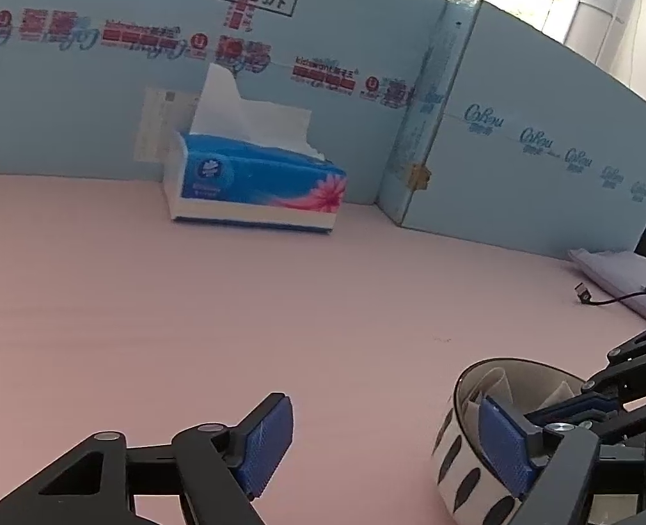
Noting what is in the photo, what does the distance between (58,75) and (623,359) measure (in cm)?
49.4

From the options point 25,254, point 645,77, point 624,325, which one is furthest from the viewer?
point 645,77

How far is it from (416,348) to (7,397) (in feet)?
0.822

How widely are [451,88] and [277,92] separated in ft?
0.610

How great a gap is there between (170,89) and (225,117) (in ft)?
0.237

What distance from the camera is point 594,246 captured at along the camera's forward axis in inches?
26.13

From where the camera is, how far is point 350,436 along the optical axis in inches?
8.81

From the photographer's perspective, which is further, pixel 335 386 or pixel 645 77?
pixel 645 77

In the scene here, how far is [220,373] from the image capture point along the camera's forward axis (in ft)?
0.795

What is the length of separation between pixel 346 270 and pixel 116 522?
1.134 ft

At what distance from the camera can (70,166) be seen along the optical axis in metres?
0.421

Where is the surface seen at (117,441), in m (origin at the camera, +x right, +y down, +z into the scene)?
(-0.047, 0.038, 0.094)

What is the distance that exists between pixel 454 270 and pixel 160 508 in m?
0.381

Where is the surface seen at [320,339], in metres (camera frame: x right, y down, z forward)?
(-0.002, 0.047, 0.296)

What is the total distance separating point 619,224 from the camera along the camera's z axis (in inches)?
26.06

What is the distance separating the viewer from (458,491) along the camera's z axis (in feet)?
0.535

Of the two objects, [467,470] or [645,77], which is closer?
[467,470]

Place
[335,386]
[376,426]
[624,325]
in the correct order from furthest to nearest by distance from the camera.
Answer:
[624,325]
[335,386]
[376,426]

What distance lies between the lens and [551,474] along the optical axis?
0.075 meters

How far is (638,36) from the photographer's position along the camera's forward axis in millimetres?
1927

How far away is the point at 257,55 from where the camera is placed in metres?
0.454

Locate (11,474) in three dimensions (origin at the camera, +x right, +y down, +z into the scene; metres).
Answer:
(-0.126, 0.078, 0.145)

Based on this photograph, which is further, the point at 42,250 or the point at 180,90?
the point at 180,90
